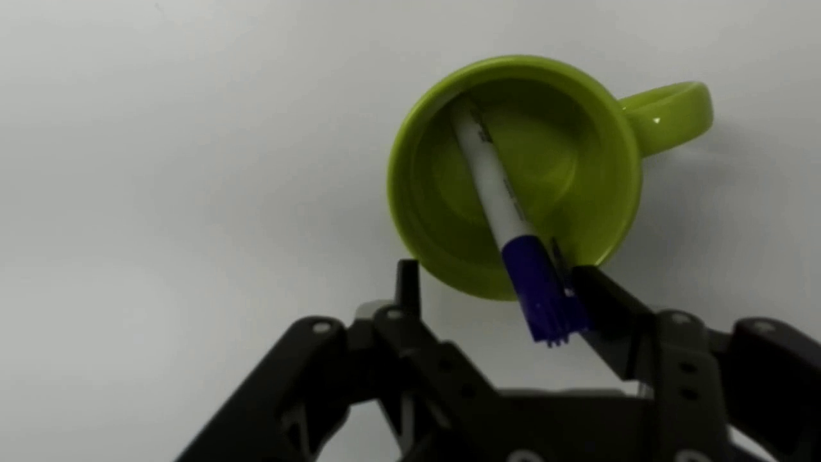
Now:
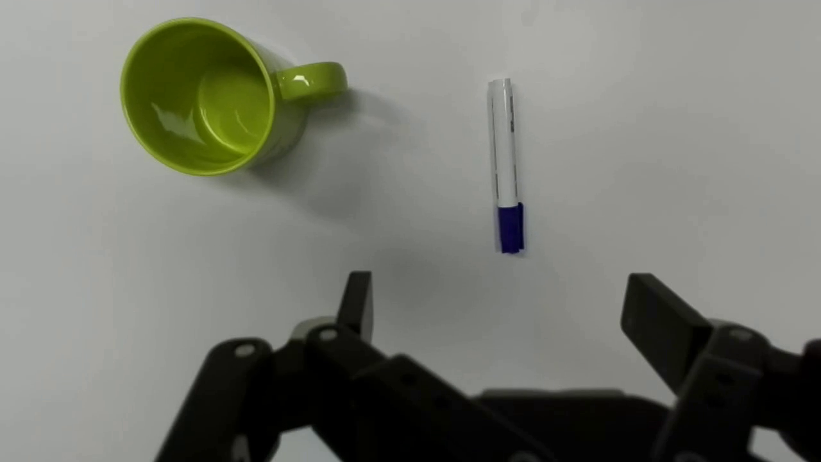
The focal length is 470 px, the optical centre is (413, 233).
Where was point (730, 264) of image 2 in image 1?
out of view
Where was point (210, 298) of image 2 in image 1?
hidden
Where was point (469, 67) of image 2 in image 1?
out of view
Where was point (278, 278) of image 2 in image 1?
[482, 336]
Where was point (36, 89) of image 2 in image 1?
[158, 138]
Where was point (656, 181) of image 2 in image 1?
out of view
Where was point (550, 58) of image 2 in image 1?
out of view
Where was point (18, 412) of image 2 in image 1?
out of view
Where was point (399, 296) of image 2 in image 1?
hidden
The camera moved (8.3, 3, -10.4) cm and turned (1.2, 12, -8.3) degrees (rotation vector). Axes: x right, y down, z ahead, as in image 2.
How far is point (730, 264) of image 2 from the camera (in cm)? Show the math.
Same point in image 1: out of view, so can't triangulate
Depth ≈ 38.0 cm
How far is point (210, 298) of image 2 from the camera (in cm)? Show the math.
Same point in image 1: hidden, so can't triangulate
Depth ≈ 38.5 cm
